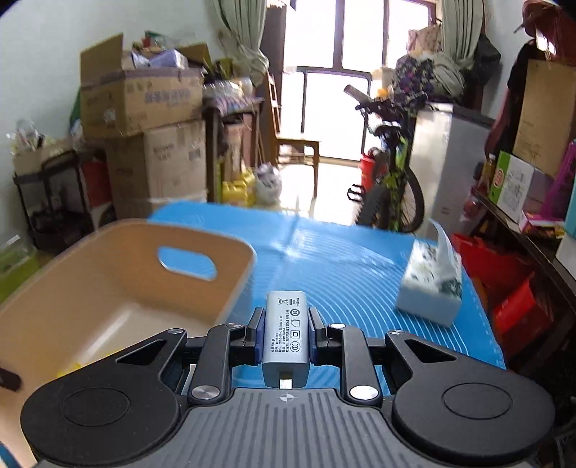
(1) How far is the tissue box from where the picture was taken?
Solution: 31.1cm.
(2) How far back from the lens is the bicycle?
Solution: 90.5cm.
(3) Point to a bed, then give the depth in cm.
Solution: I don't see any bed in this image.
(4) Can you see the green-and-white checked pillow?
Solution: No.
(5) Do you have the bin in sight?
Solution: Yes.
